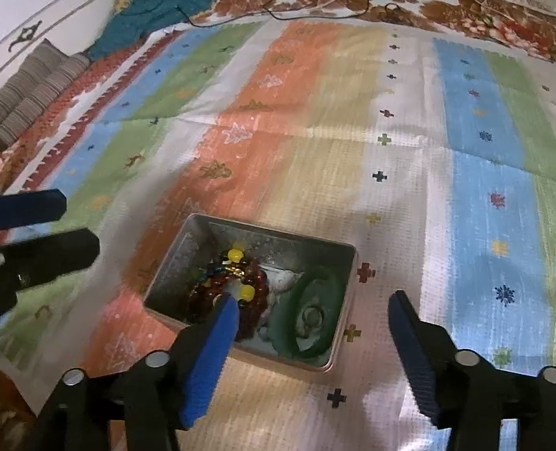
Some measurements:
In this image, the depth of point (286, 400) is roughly 210 millimeters.
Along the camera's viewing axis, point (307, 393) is 212 millimeters out.
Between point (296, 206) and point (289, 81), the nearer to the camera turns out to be point (296, 206).
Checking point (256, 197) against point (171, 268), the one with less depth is point (171, 268).
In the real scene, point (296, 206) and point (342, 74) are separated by 268 millimeters, point to point.
